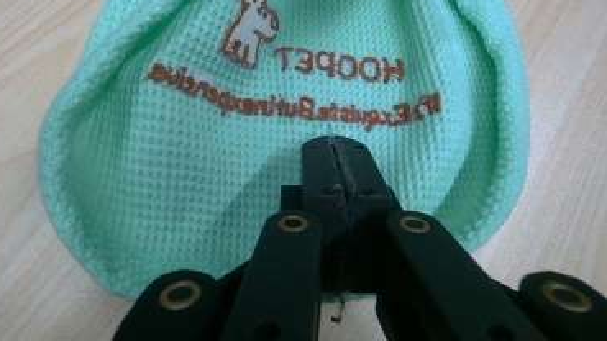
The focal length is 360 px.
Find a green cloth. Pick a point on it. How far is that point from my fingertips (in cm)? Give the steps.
Where the fingertips would meet: pixel (330, 168), depth ≈ 11.4 cm
Green cloth: pixel (263, 50), depth ≈ 10.3 cm
Forward = object depth - fingertip depth = 10.3 - 11.4 = -1.1 cm
Right of the fingertips ≈ -2.0 cm
Down from the fingertips ≈ -3.5 cm
Straight-line distance = √(forward² + right² + down²) = √((-1.1)² + (-2.0)² + (-3.5)²) = 4.2 cm
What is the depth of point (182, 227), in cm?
8.9
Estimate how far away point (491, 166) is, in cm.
11.7
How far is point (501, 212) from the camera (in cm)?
11.4
